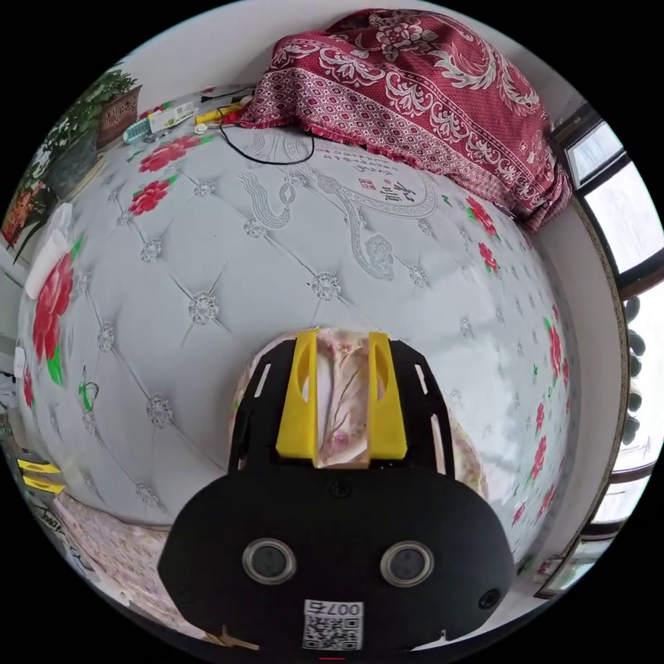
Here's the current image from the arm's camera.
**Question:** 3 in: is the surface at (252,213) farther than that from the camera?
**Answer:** Yes.

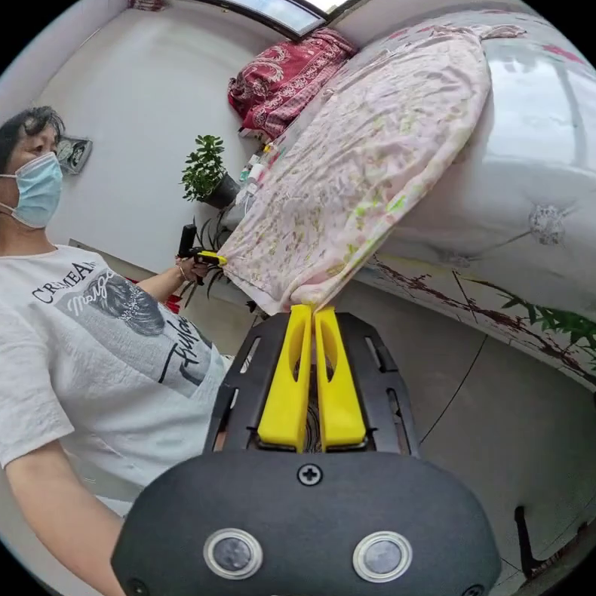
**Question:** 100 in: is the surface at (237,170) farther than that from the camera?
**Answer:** No.

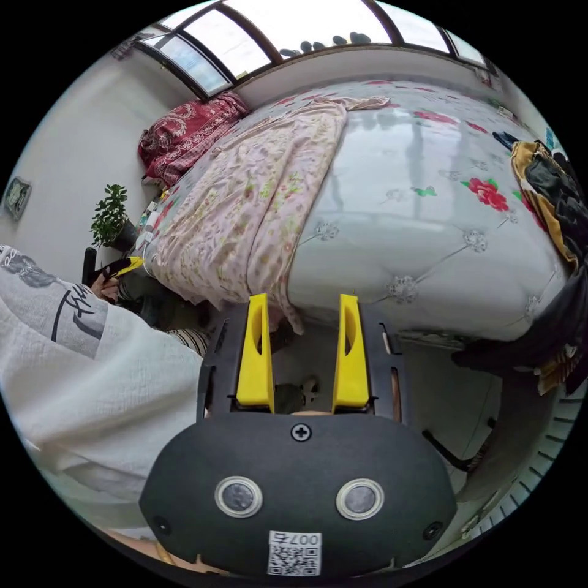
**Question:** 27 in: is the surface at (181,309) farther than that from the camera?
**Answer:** Yes.

